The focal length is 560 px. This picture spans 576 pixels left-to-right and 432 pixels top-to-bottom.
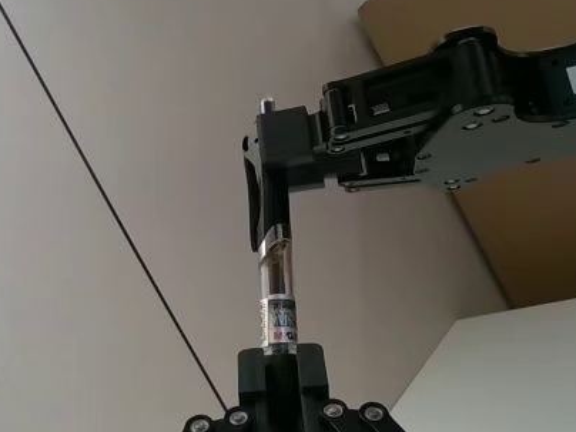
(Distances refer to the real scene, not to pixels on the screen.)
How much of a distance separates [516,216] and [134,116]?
595 millimetres

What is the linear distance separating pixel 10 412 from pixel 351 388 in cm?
39.5

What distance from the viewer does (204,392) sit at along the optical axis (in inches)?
22.57

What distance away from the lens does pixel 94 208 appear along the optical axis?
54.9 centimetres

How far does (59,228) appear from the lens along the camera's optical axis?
0.52 meters

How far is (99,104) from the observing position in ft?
1.90

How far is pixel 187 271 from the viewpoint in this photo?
59.8 cm

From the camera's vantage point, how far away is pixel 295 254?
70.3cm

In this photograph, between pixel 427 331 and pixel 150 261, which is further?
pixel 427 331

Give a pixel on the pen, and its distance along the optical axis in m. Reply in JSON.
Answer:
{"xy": [273, 277], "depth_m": 0.175}

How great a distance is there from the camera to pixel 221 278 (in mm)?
625

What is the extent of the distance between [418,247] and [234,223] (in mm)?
332

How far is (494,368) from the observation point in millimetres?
711

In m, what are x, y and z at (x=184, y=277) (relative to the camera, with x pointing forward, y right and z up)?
(0.596, -0.110, -0.064)

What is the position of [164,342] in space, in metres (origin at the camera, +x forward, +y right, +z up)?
(0.560, -0.123, -0.125)

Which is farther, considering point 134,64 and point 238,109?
point 238,109

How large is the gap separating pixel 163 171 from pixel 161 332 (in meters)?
0.17

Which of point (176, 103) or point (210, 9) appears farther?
point (210, 9)
